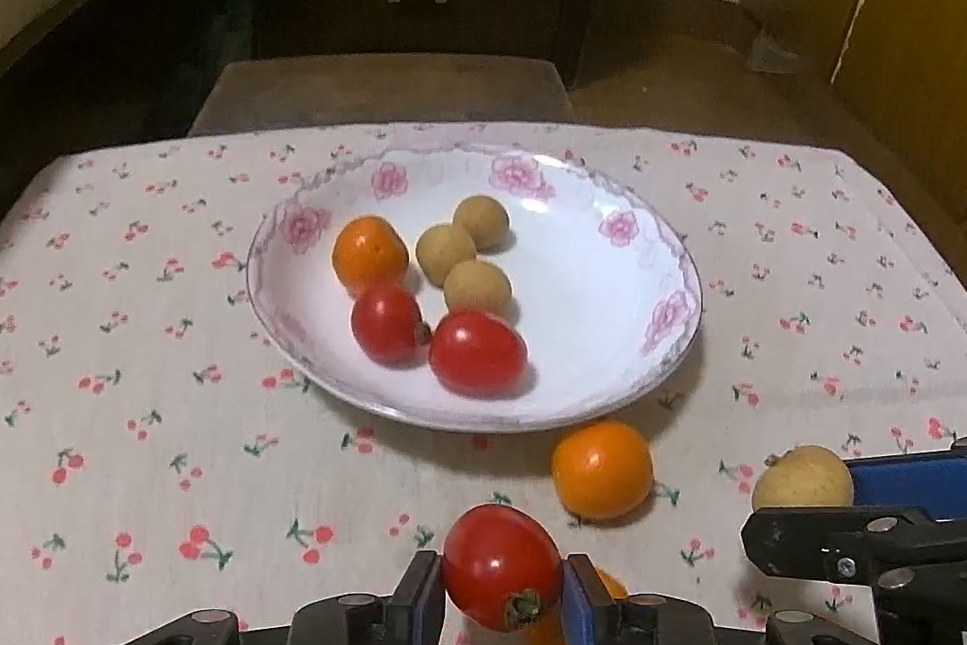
how wide the glossy red tomato at pixel x=499, y=563 is in centimetres? Roughly is fine. Just the number. Answer: 3
Of the two, the counter at pixel x=58, y=437 and the glossy red tomato at pixel x=499, y=563, which is closest to the camera? Answer: glossy red tomato
